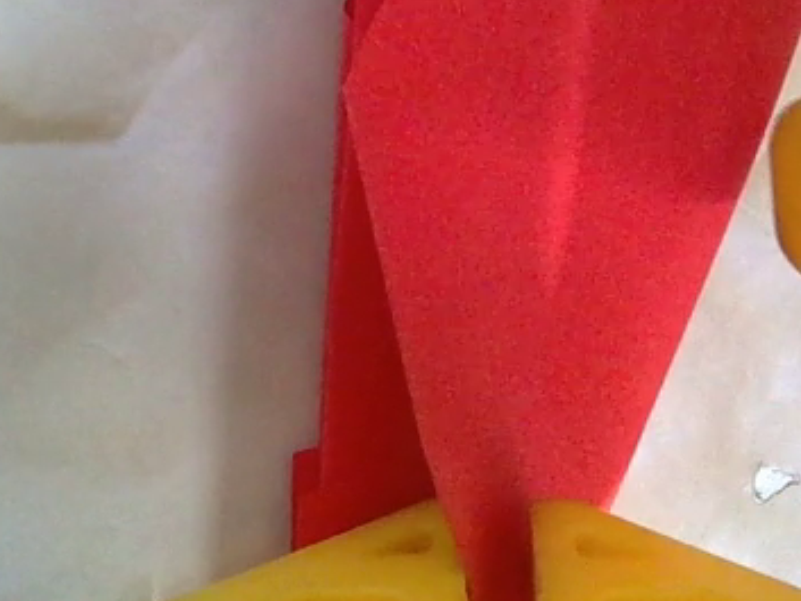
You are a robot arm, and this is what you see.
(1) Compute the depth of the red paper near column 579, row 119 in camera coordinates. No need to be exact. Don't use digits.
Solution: ten centimetres
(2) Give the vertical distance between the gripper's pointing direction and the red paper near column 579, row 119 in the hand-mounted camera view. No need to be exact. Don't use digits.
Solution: up four centimetres
